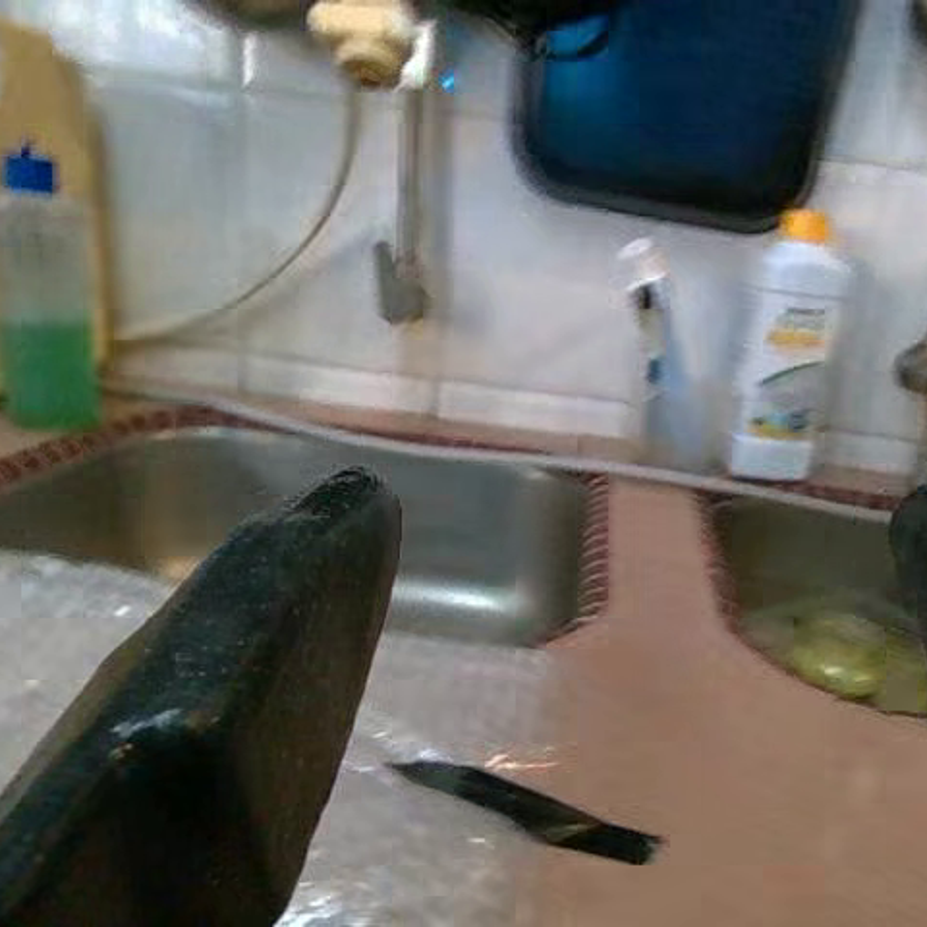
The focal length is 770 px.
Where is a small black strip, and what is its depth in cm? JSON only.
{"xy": [522, 814], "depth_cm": 25.9}
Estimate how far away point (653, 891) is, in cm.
24.5
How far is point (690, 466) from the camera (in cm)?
63.7
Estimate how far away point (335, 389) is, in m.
0.743
